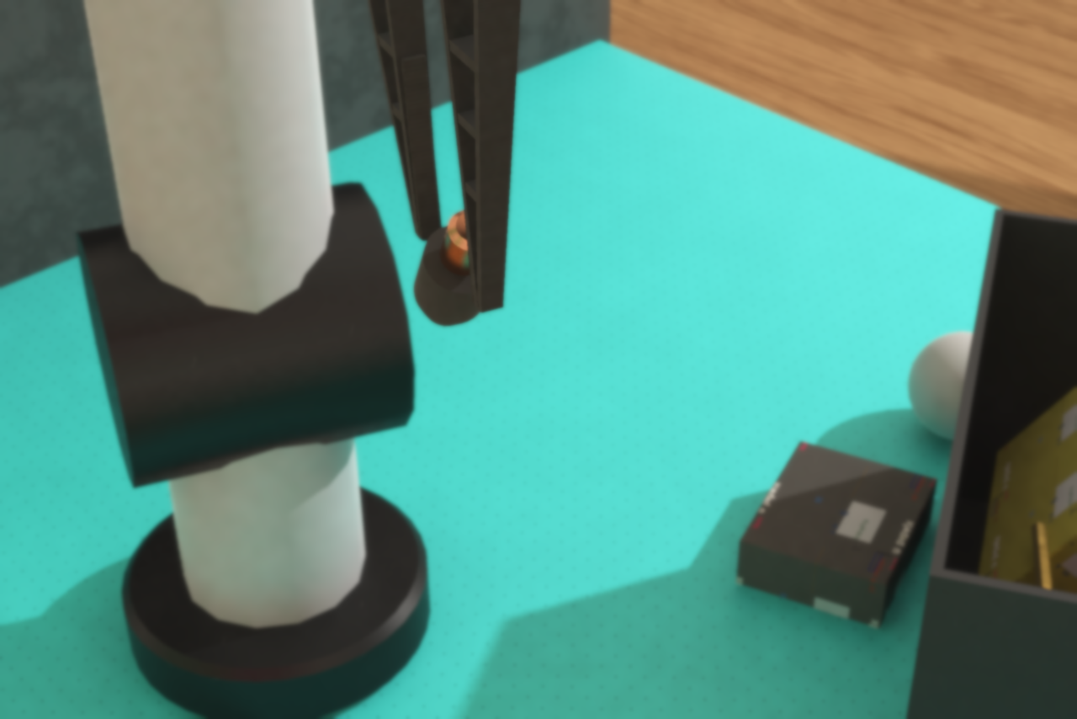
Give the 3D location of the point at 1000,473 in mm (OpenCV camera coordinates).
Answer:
(211, 52, 771)

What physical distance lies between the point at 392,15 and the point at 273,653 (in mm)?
451

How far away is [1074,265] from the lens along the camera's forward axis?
0.774 meters

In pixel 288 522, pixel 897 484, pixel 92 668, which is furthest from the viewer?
pixel 897 484

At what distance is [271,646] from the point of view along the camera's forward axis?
73.7 cm

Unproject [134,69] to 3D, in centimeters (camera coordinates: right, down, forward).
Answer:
(-14.5, -10.4, 60.3)

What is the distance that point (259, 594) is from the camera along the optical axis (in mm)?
736

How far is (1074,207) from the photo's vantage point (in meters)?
2.453

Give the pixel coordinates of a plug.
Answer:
(446, 276)

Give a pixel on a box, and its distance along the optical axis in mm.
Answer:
(836,533), 804 mm

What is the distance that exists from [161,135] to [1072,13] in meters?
2.701

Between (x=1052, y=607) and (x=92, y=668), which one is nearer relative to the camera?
(x=1052, y=607)

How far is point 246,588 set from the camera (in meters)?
0.734

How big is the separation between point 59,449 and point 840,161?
566 mm

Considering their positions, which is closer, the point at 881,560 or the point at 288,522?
the point at 288,522

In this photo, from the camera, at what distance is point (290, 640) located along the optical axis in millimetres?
739

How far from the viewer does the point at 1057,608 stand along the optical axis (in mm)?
563

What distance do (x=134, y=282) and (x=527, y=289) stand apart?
41.7cm

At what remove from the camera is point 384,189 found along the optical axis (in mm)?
1143
